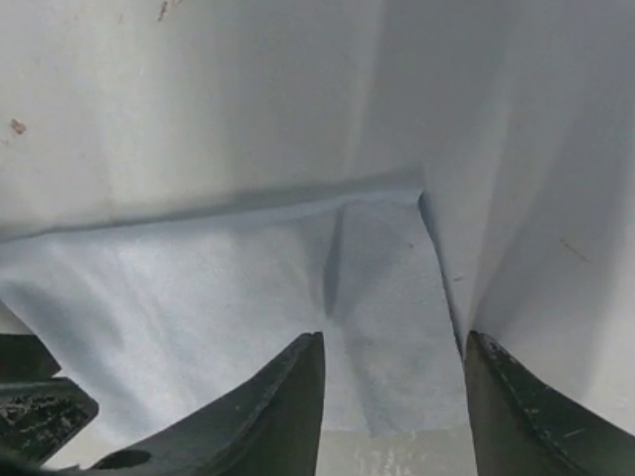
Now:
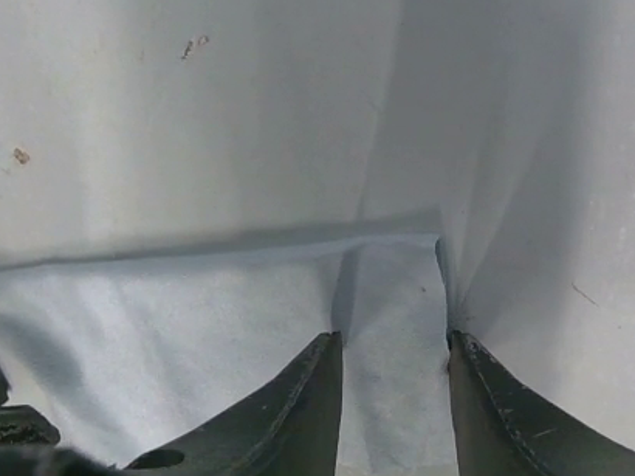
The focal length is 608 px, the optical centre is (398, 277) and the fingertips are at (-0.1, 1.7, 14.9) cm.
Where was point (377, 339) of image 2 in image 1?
[368, 301]
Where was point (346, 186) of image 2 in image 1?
[330, 145]
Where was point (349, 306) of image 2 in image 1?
[336, 267]
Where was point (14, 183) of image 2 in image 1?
[14, 154]
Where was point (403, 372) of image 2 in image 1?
[397, 334]
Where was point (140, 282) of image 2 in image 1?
[135, 249]
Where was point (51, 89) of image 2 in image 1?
[39, 57]
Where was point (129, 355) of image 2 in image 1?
[132, 322]
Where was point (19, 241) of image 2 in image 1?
[22, 211]
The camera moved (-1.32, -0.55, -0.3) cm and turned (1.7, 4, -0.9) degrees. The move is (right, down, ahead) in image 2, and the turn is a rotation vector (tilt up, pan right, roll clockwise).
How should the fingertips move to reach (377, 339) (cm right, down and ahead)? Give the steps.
In image 1: (368, 301)
Lens distortion: small
Corrected for the turn = (368, 301) rotated by (-1.7, -4, 0.9) degrees = (325, 318)
Shift in x = 325 - 377 = -52 px
Pixels from centre = 325 - 398 = -73 px
Depth = (focal length * move right - pixels from centre * move ahead) / shift = (608 * (-1.32) - (-73) * (-0.3)) / (-52) = (-802.56 - 21.9) / (-52) = -824.46 / (-52) = 15.9 cm
Right of the camera = (x - centre x) * depth / focal length = (377 - 398) * 15.9 / 608 = -0.5 cm
Down from the camera = (y - centre y) * depth / focal length = (339 - 277) * 15.9 / 608 = 1.6 cm
Offset = (right, down, depth) - fingertips = (-0.5, 1.6, 15.9) - (-0.1, 1.7, 14.9) = (-0.4, -0.1, 1.0) cm
Between the fingers? maybe
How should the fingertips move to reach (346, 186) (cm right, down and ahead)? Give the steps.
In image 1: (330, 145)
Lens distortion: small
Corrected for the turn = (330, 145) rotated by (-1.7, -4, 0.9) degrees = (289, 161)
Shift in x = 289 - 346 = -57 px
Pixels from centre = 289 - 398 = -109 px
Depth = (focal length * move right - pixels from centre * move ahead) / shift = (608 * (-1.32) - (-109) * (-0.3)) / (-57) = (-802.56 - 32.7) / (-57) = -835.26 / (-57) = 14.7 cm
Right of the camera = (x - centre x) * depth / focal length = (346 - 398) * 14.7 / 608 = -1.3 cm
Down from the camera = (y - centre y) * depth / focal length = (186 - 277) * 14.7 / 608 = -2.2 cm
Offset = (right, down, depth) - fingertips = (-1.3, -2.2, 14.7) - (-0.1, 1.7, 14.9) = (-1.2, -3.9, -0.2) cm
Between the fingers? no
